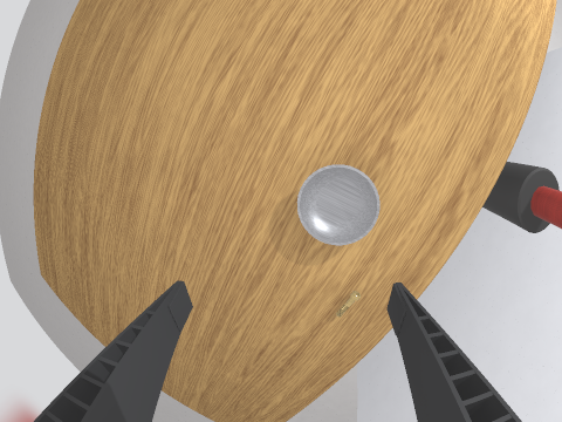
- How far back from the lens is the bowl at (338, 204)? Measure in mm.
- I'd say 281 millimetres.
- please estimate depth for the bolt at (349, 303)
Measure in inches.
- Its depth is about 12.0 inches.
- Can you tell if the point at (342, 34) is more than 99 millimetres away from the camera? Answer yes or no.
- yes
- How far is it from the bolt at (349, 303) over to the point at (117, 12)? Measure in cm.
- About 62.1 centimetres.
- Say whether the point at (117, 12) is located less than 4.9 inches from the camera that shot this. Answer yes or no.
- no
